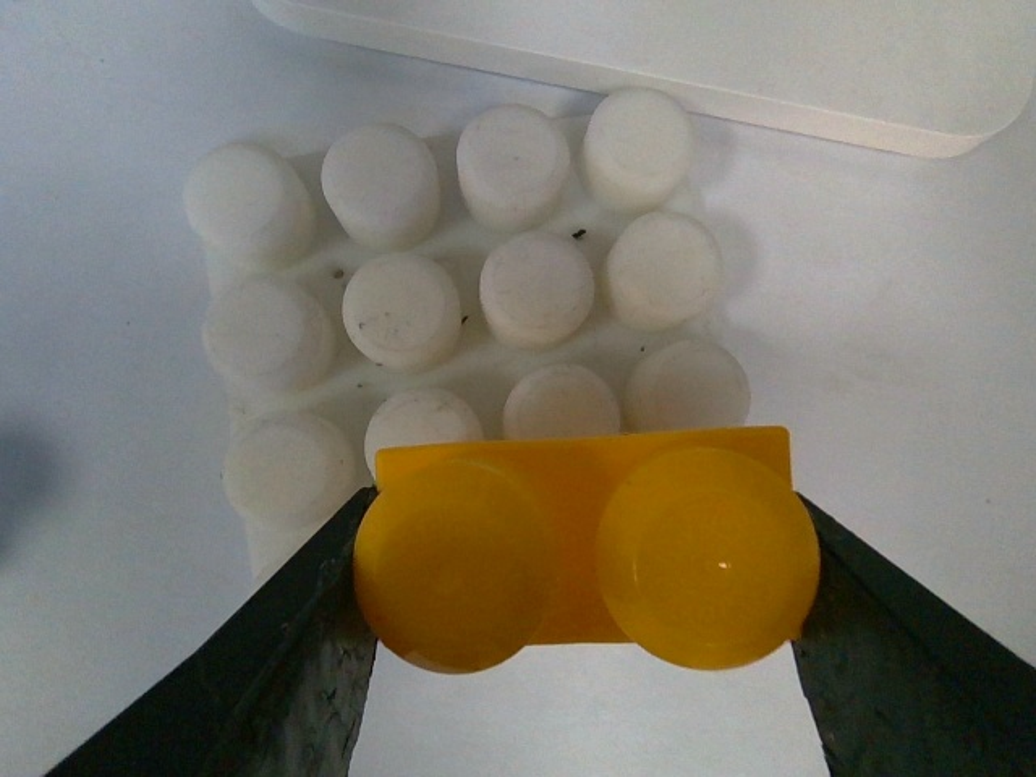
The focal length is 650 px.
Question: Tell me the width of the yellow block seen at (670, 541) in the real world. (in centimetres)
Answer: 2.8 cm

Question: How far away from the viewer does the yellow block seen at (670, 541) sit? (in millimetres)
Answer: 76 mm

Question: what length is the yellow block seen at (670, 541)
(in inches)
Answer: 2.2 in

